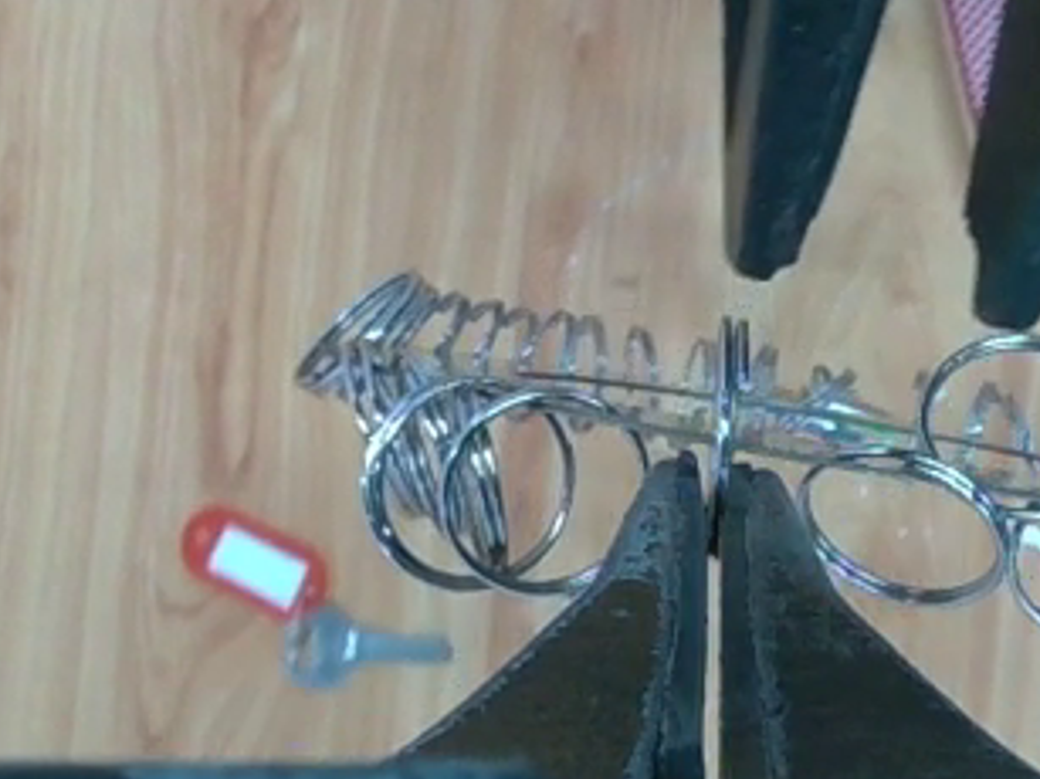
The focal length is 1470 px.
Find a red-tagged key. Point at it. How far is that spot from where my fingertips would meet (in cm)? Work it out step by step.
Where the fingertips would meet: pixel (717, 494), depth ~ 14.9 cm
Red-tagged key: pixel (252, 560), depth ~ 44.1 cm
Ahead = object depth - fingertip depth = 44.1 - 14.9 = 29.2 cm
Right of the fingertips ~ -14.3 cm
Down from the fingertips ~ 5.5 cm
Total distance = sqrt(ahead**2 + right**2 + down**2) = sqrt(29.2**2 + (-14.3)**2 + 5.5**2) = 33.0 cm
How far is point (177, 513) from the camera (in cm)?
44.9
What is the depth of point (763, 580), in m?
0.111
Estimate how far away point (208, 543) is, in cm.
44.5
